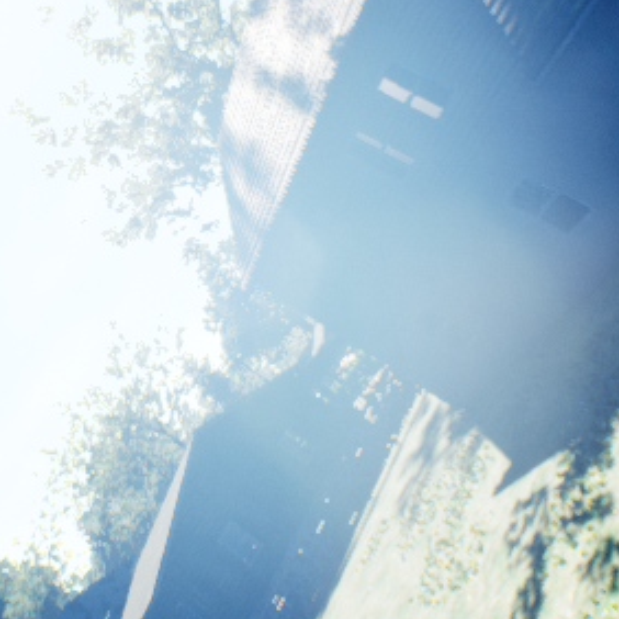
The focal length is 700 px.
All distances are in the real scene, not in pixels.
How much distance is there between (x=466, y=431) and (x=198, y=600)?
1456 centimetres

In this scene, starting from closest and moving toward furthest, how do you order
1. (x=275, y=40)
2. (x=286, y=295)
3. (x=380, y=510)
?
(x=275, y=40) → (x=286, y=295) → (x=380, y=510)

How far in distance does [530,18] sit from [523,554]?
9.28 m

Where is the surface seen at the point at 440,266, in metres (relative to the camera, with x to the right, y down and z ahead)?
(3.04, -1.20, 18.27)

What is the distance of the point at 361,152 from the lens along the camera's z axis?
17239 mm

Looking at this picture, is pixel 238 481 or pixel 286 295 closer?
pixel 286 295

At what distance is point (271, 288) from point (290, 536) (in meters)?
13.0

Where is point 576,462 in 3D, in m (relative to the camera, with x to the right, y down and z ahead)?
(3.91, 2.19, 12.28)

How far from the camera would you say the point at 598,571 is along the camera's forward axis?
388 inches

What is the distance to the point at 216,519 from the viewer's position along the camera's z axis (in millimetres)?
29838

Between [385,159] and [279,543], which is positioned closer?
[385,159]

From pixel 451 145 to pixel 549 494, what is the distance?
23.6ft

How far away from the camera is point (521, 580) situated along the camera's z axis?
1169 cm

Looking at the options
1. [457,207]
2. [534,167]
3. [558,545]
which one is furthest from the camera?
[457,207]

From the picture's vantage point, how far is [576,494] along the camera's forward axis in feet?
38.1

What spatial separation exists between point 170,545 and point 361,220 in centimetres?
1644

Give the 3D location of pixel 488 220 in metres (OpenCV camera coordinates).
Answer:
(3.84, -2.13, 16.70)

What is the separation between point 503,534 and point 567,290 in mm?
6193

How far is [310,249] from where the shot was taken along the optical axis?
1986cm

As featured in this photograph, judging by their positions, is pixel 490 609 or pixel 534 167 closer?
pixel 490 609

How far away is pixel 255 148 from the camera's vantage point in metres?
20.8

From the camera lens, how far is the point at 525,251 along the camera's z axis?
1686cm

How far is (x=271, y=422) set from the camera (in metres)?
32.9
